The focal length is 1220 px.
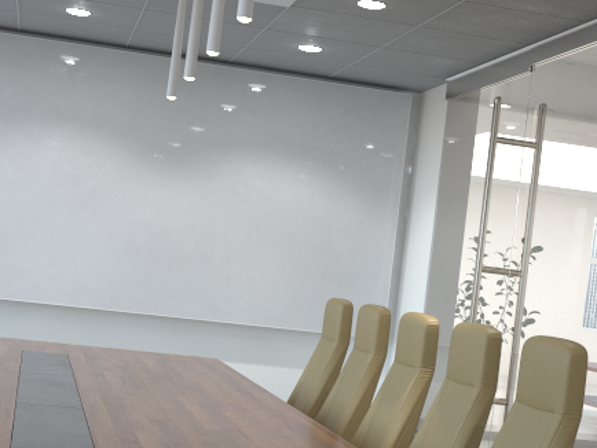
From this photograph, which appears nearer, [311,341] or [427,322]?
[427,322]

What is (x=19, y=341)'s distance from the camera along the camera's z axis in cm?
776

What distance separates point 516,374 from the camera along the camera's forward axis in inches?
357

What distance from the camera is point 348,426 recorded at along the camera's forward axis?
21.1 ft

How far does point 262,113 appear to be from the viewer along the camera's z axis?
11.9 m

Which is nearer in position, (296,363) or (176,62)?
(176,62)

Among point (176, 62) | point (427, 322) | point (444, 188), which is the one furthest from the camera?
point (444, 188)

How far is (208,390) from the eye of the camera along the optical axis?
6059 millimetres

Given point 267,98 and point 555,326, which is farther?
point 267,98

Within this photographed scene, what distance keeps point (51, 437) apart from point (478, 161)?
6985 mm

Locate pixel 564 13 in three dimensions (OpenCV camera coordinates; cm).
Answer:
(181, -144, 835)

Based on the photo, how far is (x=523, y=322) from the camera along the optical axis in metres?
9.07

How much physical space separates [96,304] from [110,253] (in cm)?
50

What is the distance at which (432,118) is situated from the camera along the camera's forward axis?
39.3 feet

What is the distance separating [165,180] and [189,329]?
148cm

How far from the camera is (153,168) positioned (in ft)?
38.3

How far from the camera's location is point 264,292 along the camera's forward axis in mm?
11899

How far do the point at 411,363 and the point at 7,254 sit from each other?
21.2 ft

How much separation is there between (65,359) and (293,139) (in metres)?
5.49

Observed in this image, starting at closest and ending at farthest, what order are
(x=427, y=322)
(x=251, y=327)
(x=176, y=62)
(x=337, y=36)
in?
1. (x=427, y=322)
2. (x=176, y=62)
3. (x=337, y=36)
4. (x=251, y=327)

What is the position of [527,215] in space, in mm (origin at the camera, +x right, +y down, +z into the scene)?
(1737, -66, 9252)

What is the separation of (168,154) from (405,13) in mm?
3559

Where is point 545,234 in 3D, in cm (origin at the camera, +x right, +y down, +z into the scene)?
(180, 8, 888)
